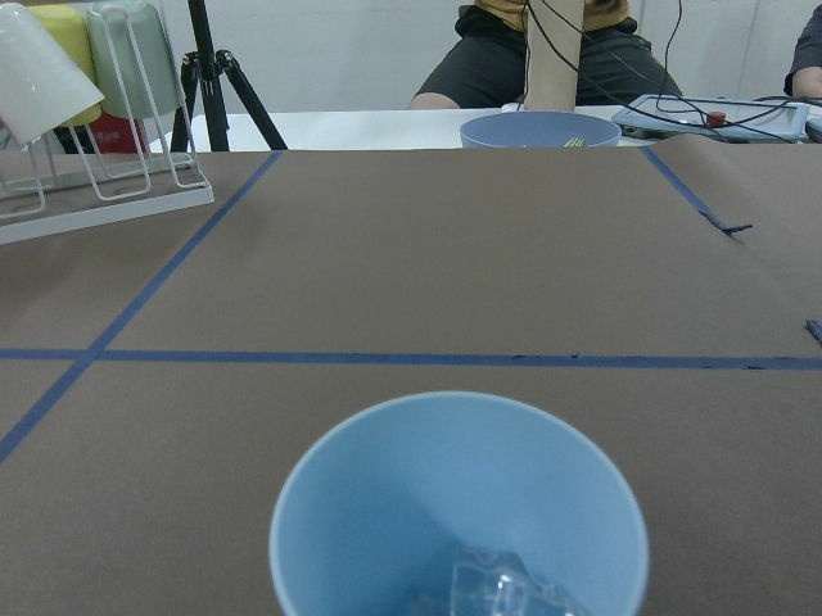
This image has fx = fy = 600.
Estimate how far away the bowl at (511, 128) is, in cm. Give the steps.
True size ≈ 19.7 cm
Opposite edges: (461, 128), (620, 128)
Apparent size = 620 - 461 = 159 px
Depth = focal length × true size / apparent size = 600 × 19.7 / 159 = 74.3 cm
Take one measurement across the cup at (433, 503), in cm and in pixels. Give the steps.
True size ≈ 7.7 cm
Opposite edges: (276, 503), (636, 503)
Apparent size = 636 - 276 = 360 px
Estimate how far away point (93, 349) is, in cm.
34.0
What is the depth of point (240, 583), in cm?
21.0
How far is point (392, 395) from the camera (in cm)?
29.6
